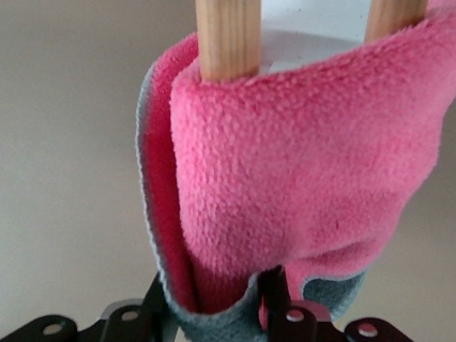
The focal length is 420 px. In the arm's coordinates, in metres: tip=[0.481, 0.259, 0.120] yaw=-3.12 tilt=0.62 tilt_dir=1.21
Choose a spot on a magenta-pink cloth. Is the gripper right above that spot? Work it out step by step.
Magenta-pink cloth: at (292, 168)
Going straight down, the gripper lands at: (280, 103)
Error right in the image ~ 0.026 m
Error up in the image ~ 0.077 m (measured parallel to the ground, though from here the point appears below the landing spot)
Image right, in the arm's axes = (cos(yaw), sin(yaw)) = (cos(-3.12), sin(-3.12)) = (-1.000, -0.022)
Image up, in the arm's axes = (-sin(yaw), cos(yaw)) = (0.022, -1.000)
Move = error right * image right + error up * image up = 0.026 * (-1.000, -0.022) + 0.077 * (0.022, -1.000) = (-0.024, -0.078) m
Goal = tip + move = (0.481, 0.259) + (-0.024, -0.078) = (0.457, 0.181) m
Distance to move = sqrt((-0.024)**2 + (-0.078)**2) = 0.082 m
Lined up (within 0.02 m)? 0.082 >= 0.02, so no
